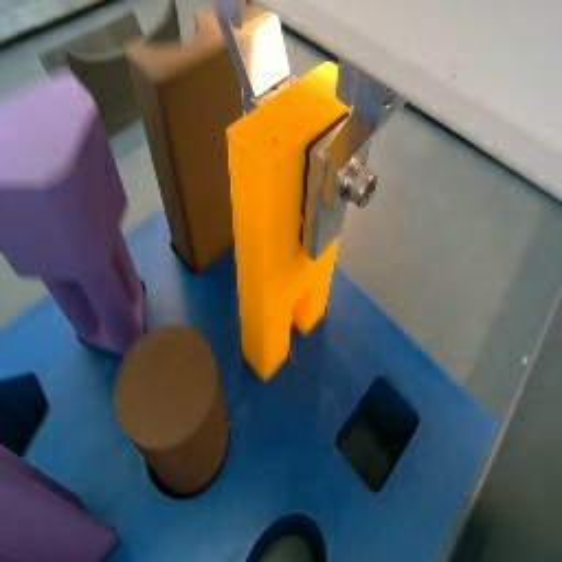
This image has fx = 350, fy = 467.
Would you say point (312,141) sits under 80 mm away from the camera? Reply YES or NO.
NO
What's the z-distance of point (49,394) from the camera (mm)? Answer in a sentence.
Point (49,394) sits about 186 mm away.
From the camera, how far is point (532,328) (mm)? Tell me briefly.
Roughly 266 mm.
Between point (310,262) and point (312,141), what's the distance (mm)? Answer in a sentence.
My estimate is 54 mm.
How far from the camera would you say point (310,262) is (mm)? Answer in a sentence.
I'd say 163 mm.
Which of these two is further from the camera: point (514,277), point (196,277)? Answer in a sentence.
The more distant is point (514,277).
